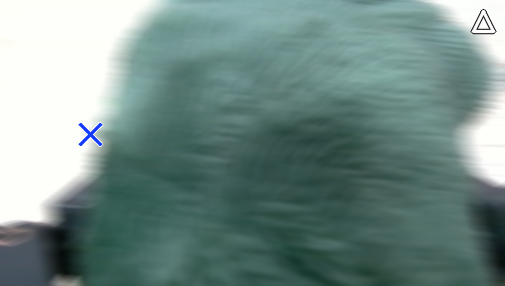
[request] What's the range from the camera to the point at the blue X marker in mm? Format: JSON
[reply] {"value_mm": 122}
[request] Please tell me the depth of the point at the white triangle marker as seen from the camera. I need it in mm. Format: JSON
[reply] {"value_mm": 111}
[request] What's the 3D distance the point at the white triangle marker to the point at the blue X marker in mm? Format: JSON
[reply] {"value_mm": 183}
